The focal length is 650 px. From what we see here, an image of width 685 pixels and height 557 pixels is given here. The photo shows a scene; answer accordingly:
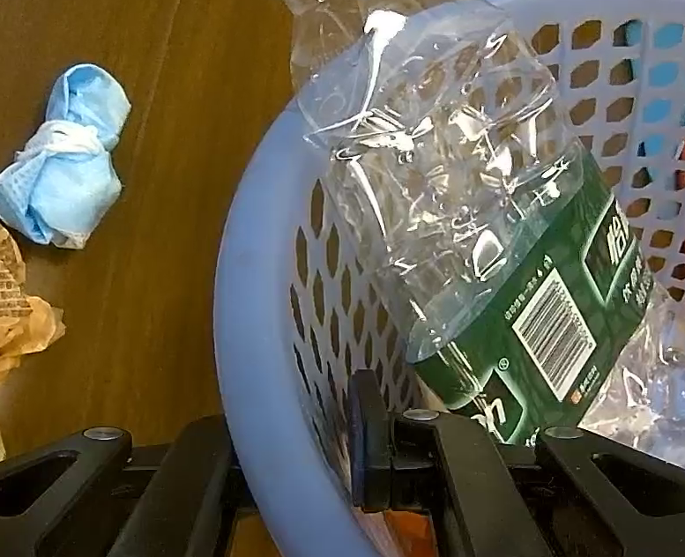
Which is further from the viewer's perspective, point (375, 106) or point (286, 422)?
point (375, 106)

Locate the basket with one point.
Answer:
(513, 1)

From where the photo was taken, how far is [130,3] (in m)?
0.241

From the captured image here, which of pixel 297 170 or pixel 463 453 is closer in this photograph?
pixel 463 453

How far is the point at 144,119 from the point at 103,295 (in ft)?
0.228

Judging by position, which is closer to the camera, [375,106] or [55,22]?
[375,106]

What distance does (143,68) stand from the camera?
239 millimetres

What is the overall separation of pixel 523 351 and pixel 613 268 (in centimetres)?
3.5

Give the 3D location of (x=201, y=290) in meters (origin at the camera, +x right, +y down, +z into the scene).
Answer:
(-0.051, 0.005, 0.239)

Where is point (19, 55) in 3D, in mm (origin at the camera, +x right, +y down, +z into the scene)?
(-115, -79, 207)

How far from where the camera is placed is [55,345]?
0.199 metres

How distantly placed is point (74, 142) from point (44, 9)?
2.83 inches

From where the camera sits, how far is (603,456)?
0.270 feet

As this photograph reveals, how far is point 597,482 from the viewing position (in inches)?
2.95

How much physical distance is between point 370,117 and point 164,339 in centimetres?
12.8

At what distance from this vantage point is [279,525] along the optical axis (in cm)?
8.7

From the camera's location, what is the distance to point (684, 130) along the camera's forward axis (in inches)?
7.62

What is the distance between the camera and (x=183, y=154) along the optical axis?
0.245 meters
